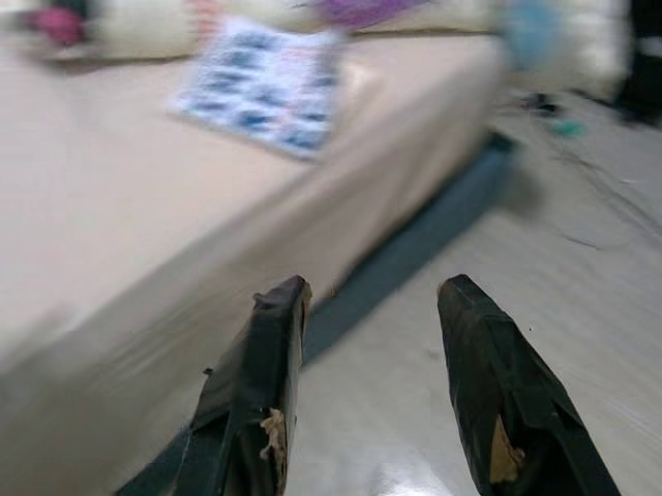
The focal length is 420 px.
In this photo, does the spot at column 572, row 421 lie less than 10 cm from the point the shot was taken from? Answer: yes
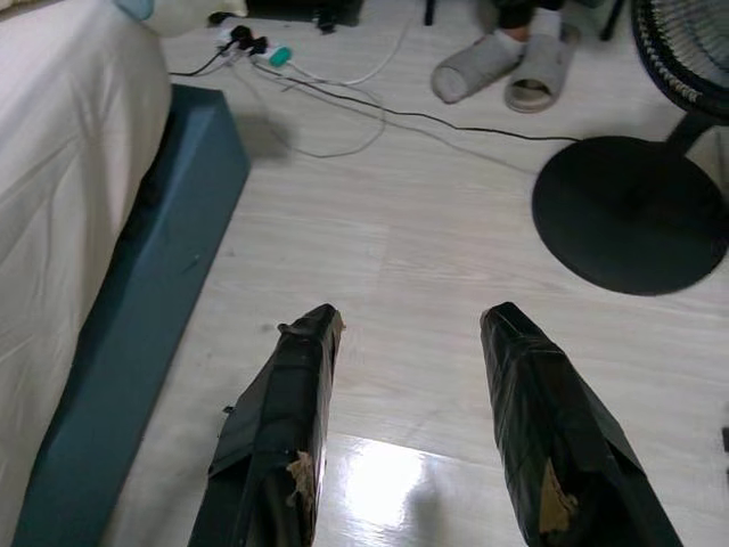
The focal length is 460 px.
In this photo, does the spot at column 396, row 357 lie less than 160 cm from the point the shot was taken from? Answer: yes
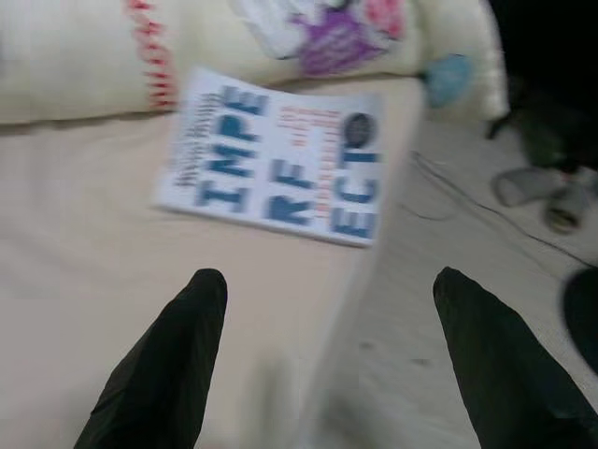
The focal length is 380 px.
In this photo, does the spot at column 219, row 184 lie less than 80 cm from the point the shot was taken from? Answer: yes
